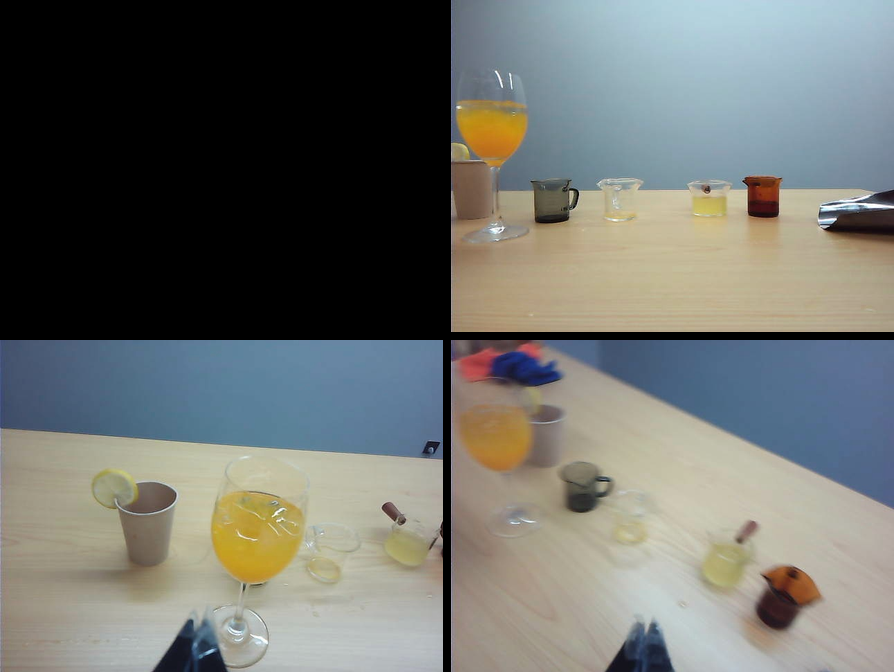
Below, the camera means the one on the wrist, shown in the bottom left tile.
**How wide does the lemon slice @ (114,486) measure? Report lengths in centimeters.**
5.5 centimeters.

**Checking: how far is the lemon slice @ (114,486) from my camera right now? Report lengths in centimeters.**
37.5 centimeters.

